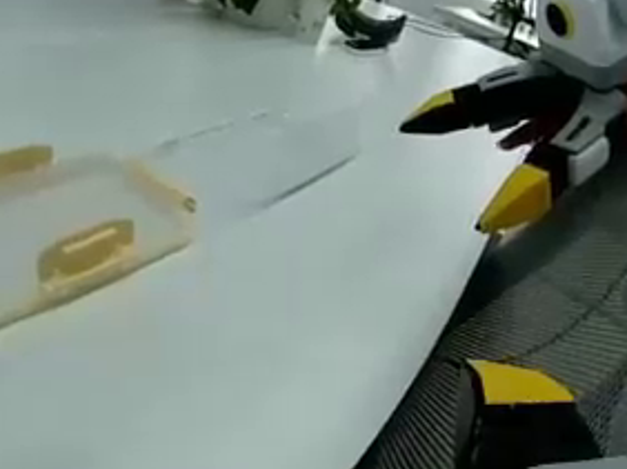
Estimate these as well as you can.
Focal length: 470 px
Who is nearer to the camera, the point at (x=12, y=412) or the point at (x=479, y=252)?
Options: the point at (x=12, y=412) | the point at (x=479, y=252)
the point at (x=12, y=412)
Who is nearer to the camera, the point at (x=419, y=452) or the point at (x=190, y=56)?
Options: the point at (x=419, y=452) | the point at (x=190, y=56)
the point at (x=419, y=452)
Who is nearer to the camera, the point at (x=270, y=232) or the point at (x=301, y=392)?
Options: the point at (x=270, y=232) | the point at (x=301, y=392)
the point at (x=301, y=392)
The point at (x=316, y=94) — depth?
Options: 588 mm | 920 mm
588 mm
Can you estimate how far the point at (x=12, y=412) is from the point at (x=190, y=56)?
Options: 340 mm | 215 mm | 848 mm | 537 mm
537 mm
